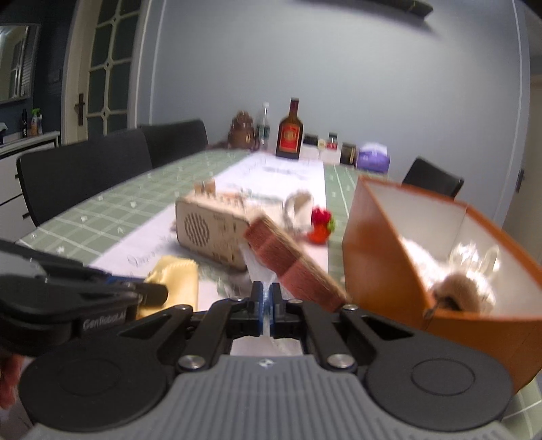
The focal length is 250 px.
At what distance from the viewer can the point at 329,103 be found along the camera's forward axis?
0.99 m

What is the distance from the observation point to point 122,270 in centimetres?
26.6

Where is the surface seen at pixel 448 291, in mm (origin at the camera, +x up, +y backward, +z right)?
(-53, -167, 152)

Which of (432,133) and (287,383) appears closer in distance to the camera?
(287,383)

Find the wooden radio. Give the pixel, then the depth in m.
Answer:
(212, 233), 0.292 m

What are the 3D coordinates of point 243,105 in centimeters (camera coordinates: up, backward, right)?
(55.8, -106.4, -10.5)

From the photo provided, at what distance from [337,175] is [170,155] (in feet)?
1.84

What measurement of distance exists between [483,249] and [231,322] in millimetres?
367

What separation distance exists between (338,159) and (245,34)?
73.3 cm

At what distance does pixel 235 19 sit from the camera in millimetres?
890

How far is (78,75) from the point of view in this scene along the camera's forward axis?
46.58 inches

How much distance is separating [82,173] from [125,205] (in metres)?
0.16

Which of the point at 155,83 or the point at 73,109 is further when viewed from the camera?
the point at 73,109

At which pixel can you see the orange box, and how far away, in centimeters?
[382, 257], 18.3 centimeters

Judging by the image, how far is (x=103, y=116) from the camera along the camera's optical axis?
1.31 metres

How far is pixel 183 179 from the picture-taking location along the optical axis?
0.60 meters

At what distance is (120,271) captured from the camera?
0.26 m

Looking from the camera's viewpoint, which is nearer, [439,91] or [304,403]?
[304,403]

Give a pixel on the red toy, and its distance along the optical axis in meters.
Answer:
[320,226], 0.362 meters

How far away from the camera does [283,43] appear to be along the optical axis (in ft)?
2.98
